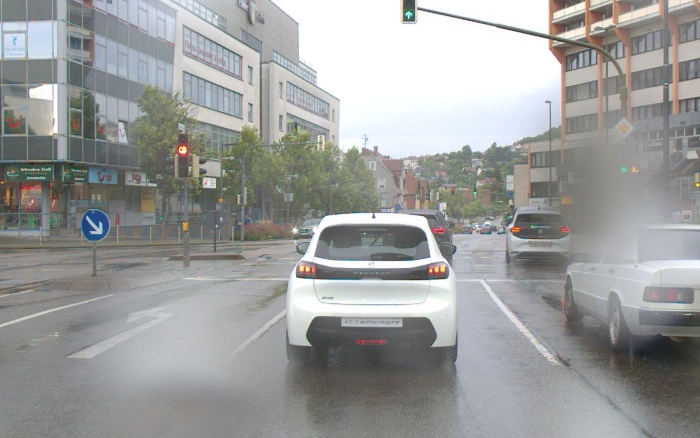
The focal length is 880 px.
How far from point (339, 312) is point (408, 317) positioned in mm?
618

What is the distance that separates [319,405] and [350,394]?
300 mm

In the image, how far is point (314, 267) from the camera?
26.5ft

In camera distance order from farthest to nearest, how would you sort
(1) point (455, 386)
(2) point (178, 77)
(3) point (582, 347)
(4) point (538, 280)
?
(2) point (178, 77)
(4) point (538, 280)
(3) point (582, 347)
(1) point (455, 386)

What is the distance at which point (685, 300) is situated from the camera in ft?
27.5

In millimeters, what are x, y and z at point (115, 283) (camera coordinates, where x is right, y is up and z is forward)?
(-4349, -1141, 16523)

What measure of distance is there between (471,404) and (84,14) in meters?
50.7

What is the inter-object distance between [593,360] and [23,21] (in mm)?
49752

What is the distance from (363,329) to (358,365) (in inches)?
12.2

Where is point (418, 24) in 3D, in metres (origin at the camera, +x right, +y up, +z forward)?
(1.82, 4.88, 23.00)

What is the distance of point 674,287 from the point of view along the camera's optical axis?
8.46m

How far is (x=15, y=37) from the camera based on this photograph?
5209cm

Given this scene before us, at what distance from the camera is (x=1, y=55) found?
52.5 meters

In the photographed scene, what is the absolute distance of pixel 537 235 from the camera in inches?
908

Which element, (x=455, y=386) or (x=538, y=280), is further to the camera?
(x=538, y=280)

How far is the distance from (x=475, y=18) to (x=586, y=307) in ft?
43.3

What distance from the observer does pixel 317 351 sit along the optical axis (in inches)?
328

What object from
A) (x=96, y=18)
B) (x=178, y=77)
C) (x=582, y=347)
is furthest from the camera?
(x=178, y=77)

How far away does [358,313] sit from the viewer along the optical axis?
25.9 ft

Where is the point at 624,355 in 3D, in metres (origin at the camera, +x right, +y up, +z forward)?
(2.80, -1.32, 8.87)

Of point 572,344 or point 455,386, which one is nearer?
point 455,386

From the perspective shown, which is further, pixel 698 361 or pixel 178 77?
pixel 178 77

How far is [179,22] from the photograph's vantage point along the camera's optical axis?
6948 cm
